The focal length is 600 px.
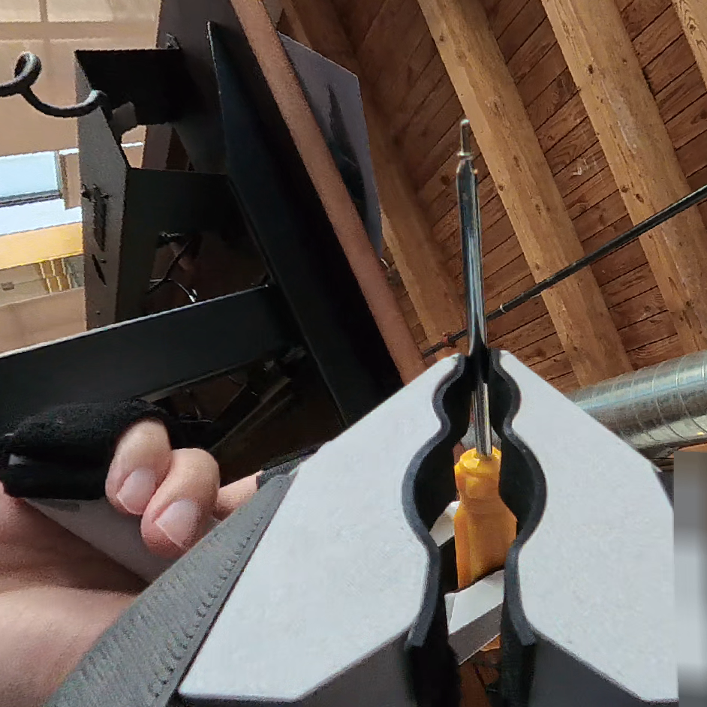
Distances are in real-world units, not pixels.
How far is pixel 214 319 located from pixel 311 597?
53.9 cm

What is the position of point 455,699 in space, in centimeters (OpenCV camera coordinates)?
(3.0, 10.2, 16.5)

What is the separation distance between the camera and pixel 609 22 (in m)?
2.588

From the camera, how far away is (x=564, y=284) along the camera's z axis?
10.041 ft

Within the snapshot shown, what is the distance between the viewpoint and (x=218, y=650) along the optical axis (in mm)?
71

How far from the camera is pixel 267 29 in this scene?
622 millimetres

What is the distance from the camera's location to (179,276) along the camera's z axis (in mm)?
1101

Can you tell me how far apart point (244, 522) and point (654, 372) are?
2466mm

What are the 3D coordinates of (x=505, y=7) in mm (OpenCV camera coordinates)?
(822, -1757, 3217)

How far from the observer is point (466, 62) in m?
3.193

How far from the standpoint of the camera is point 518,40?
320.6 centimetres

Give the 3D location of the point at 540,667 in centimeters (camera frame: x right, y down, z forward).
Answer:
(2.2, 3.7, 6.4)

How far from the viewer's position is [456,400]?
0.119 meters

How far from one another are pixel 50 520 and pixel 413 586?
0.136m

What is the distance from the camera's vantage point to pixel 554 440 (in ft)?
0.315
